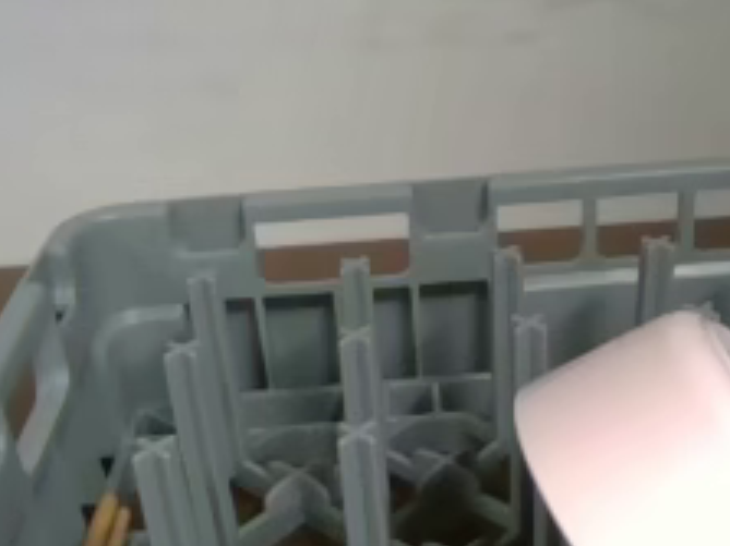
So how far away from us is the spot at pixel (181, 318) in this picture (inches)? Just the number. 17.2
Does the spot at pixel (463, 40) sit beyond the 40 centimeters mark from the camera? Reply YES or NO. YES
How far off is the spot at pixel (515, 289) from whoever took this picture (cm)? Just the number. 41.6
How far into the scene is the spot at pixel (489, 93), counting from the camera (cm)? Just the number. 60.5
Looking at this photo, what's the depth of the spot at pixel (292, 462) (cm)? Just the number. 41.4
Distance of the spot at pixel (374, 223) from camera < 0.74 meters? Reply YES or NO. YES
